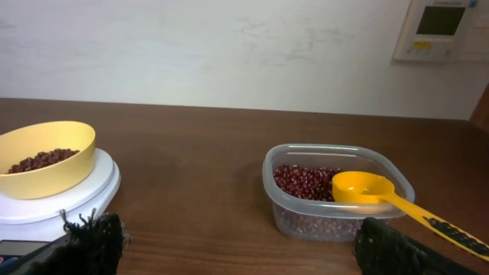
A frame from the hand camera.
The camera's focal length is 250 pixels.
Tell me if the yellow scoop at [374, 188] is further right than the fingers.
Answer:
Yes.
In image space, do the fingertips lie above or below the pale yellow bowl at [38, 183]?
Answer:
Below.
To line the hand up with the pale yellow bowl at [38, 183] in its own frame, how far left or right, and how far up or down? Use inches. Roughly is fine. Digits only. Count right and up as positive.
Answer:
[-9, -3]
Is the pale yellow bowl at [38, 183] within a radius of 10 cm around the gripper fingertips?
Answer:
No.
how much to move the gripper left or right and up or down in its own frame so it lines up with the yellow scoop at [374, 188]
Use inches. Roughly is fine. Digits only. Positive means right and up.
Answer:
[6, -4]
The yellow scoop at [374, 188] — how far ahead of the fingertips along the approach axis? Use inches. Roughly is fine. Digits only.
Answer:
7
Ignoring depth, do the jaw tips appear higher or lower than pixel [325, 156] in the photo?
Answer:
Lower.
